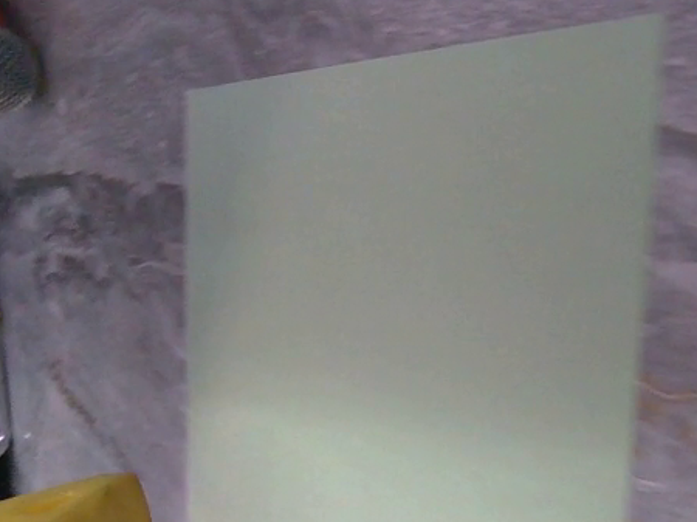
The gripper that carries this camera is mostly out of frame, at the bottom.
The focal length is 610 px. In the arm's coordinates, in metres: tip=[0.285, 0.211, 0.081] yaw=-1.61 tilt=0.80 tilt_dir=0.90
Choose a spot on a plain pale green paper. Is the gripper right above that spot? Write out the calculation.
Plain pale green paper: at (417, 240)
Where the gripper would land: (619, 417)
Gap right in the picture ~ -0.060 m
Gap up in the picture ~ 0.045 m
Picture right, in the arm's axes = (cos(yaw), sin(yaw)) = (cos(-1.61), sin(-1.61)) = (-0.039, -0.999)
Picture up, in the arm's axes = (-sin(yaw), cos(yaw)) = (0.999, -0.039)
Move = gap right * picture right + gap up * picture up = -0.060 * (-0.039, -0.999) + 0.045 * (0.999, -0.039) = (0.047, 0.058) m
Goal = tip + move = (0.285, 0.211) + (0.047, 0.058) = (0.332, 0.269) m
Distance to move = sqrt(0.047**2 + 0.058**2) = 0.075 m
Lined up (within 0.02 m)? 0.075 >= 0.02, so no
